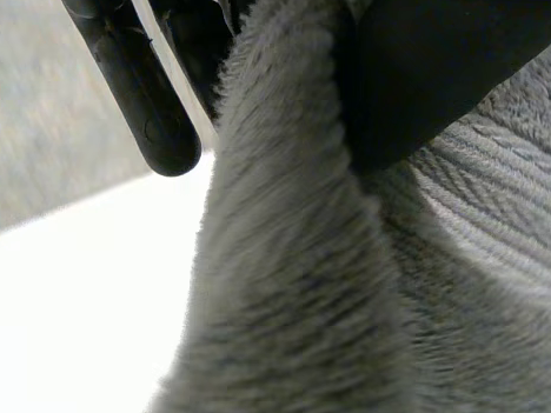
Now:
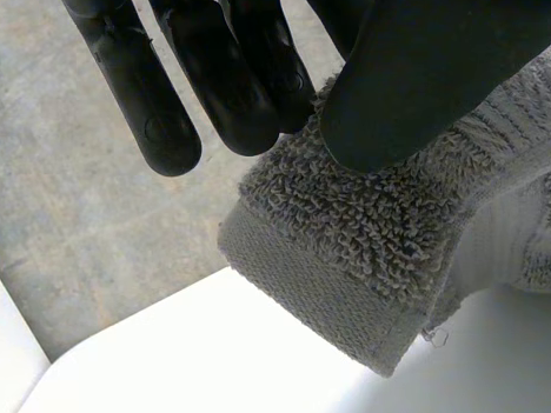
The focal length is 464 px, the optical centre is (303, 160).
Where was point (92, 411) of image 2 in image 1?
out of view
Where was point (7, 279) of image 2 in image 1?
out of view
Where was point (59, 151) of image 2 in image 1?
out of view
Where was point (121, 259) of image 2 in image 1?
out of view
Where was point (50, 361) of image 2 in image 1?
out of view
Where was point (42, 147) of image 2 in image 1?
out of view
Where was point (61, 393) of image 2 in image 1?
out of view
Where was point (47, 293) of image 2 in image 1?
out of view
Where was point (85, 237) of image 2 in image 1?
out of view
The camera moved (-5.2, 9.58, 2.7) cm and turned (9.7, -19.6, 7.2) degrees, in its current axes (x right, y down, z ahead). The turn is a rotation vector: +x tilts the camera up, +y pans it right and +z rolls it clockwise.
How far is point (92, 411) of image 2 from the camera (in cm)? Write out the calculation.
In image 1: out of view, so can't triangulate
Depth by eye ~ 42.1 cm
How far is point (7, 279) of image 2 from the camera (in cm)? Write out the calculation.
In image 1: out of view, so can't triangulate
Depth by eye ~ 61.4 cm
